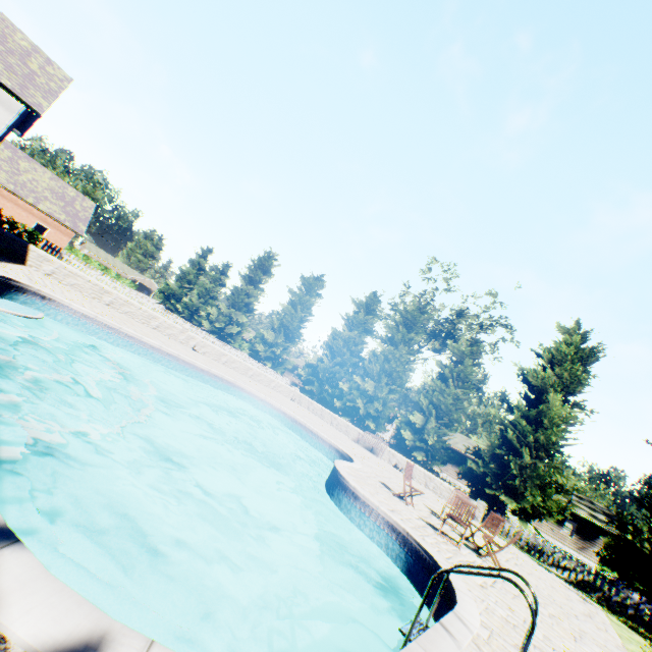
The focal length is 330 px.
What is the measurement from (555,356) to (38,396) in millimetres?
24553

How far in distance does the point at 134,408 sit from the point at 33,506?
24.8 feet

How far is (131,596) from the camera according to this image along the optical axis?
4.98 m

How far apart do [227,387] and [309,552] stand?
9.14 m

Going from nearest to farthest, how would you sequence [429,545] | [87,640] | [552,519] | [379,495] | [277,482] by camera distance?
[87,640], [429,545], [379,495], [277,482], [552,519]

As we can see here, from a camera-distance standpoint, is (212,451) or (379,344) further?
(379,344)

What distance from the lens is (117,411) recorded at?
10781 millimetres

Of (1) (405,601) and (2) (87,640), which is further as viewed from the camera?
(1) (405,601)

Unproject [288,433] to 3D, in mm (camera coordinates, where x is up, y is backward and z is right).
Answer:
(-5231, -15867, -1810)

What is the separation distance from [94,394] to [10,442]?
3299 millimetres

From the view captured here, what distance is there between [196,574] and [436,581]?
443 cm

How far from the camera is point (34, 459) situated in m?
6.63

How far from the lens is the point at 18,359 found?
771 centimetres

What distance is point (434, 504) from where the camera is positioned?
1364cm

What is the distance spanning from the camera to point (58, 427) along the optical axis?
7.84 meters

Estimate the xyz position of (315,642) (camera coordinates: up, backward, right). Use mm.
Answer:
(-6027, -6211, -204)

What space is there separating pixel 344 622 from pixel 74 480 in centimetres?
636

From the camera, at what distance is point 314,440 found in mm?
14961

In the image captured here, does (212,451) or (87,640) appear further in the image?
(212,451)

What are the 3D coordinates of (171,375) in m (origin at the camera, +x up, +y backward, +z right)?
(-2.06, -13.57, -6.42)

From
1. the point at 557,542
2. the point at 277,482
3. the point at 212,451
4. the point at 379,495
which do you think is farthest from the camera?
the point at 557,542

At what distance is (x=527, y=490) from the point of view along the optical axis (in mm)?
17984

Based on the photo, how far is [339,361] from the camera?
28.6 m
